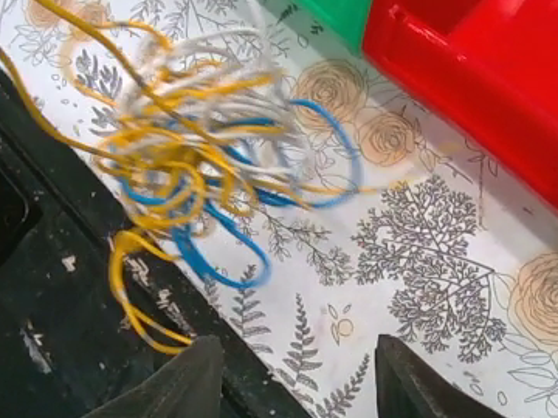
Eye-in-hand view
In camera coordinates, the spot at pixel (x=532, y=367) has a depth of 23 cm.
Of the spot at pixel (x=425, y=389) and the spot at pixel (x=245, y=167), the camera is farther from the spot at pixel (x=245, y=167).
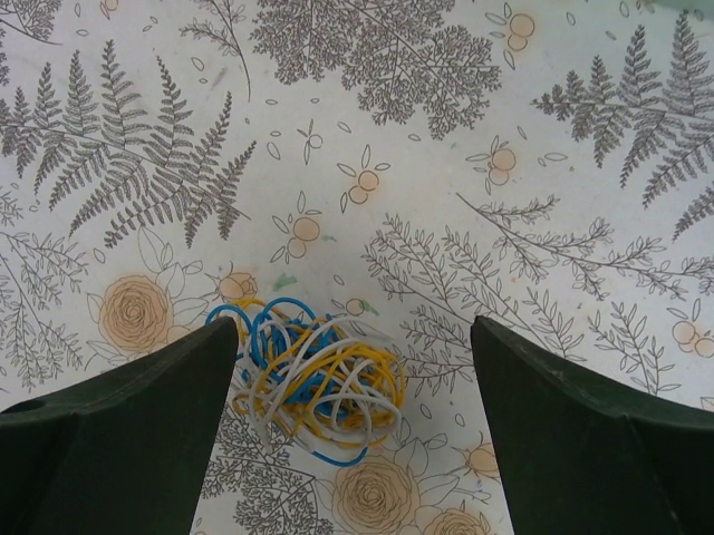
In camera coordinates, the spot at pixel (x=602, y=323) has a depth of 19 cm.
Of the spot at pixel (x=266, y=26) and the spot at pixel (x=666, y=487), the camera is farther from the spot at pixel (x=266, y=26).
